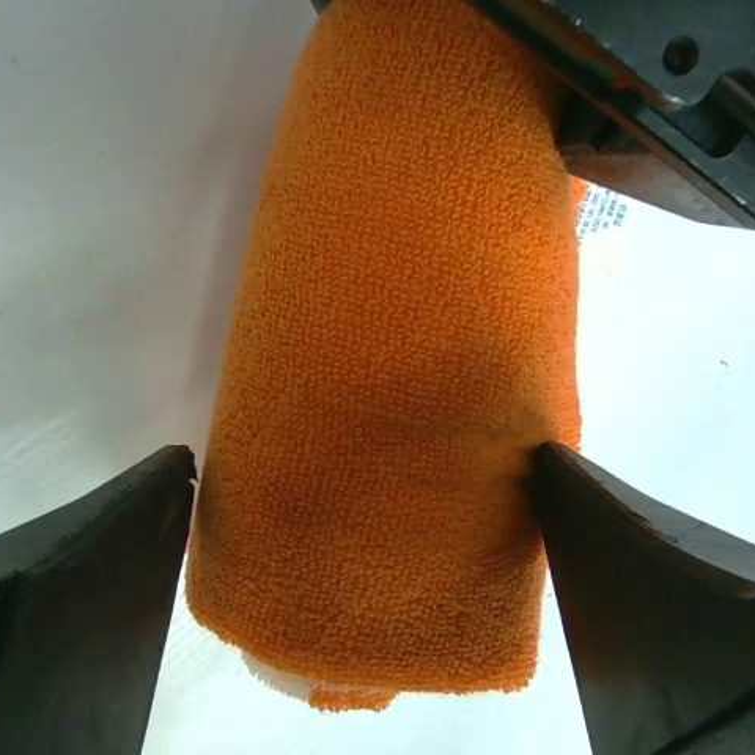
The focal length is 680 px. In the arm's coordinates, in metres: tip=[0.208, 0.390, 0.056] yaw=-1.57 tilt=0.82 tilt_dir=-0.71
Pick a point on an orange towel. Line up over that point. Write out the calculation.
Orange towel: pixel (398, 346)
Where the gripper would land: (362, 456)
Offset right in the picture ~ -0.003 m
Offset up in the picture ~ 0.028 m
Picture right, in the arm's axes = (cos(yaw), sin(yaw)) = (cos(-1.57), sin(-1.57)) = (0.001, -1.000)
Picture up, in the arm's axes = (-sin(yaw), cos(yaw)) = (1.000, 0.001)
Move = offset right * picture right + offset up * picture up = -0.003 * (0.001, -1.000) + 0.028 * (1.000, 0.001) = (0.028, 0.003) m
New position = tip + move = (0.208, 0.390) + (0.028, 0.003) = (0.236, 0.393) m
Distance to move = sqrt(0.028**2 + 0.003**2) = 0.028 m
Lined up before the move (within 0.02 m)? 0.028 >= 0.02, so no
